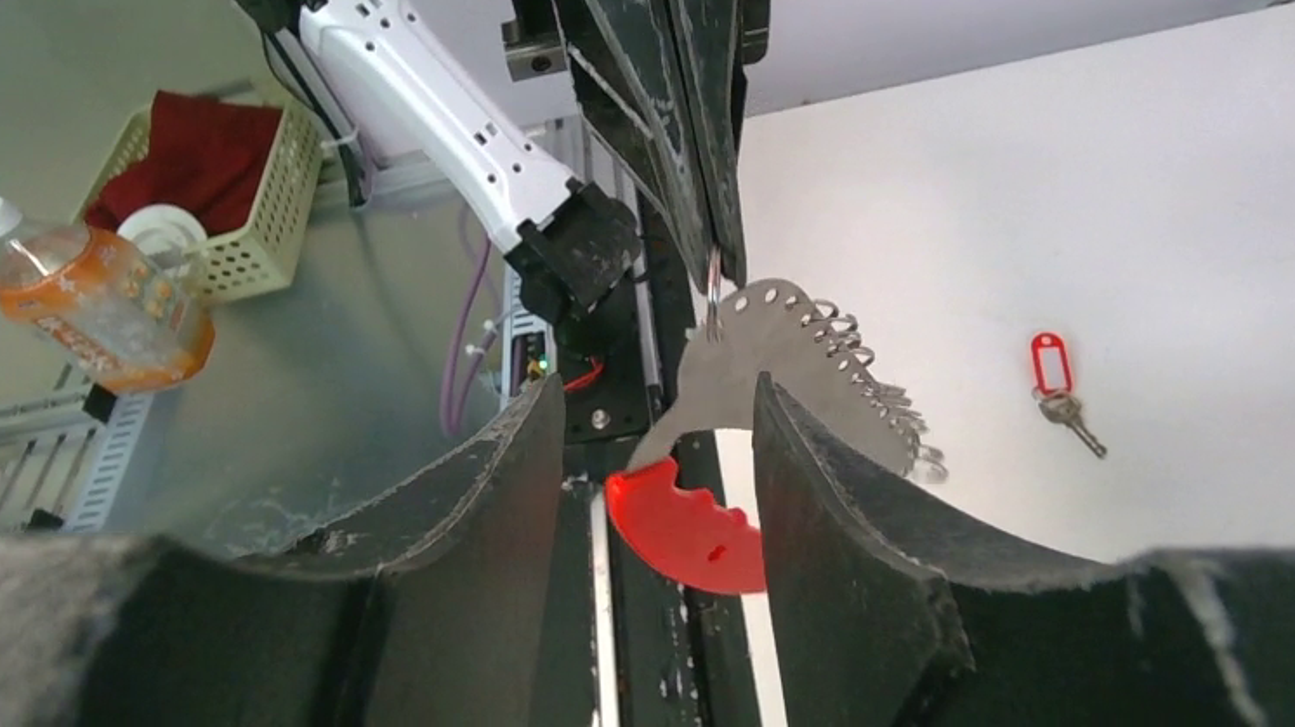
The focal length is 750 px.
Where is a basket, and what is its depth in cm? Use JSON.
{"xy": [209, 174], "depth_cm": 79.5}
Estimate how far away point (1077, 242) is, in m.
0.599
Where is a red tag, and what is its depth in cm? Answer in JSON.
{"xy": [1052, 368], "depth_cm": 53.1}
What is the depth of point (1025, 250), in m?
0.604
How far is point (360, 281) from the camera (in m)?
0.720
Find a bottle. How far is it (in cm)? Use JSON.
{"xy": [85, 302], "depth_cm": 58.0}
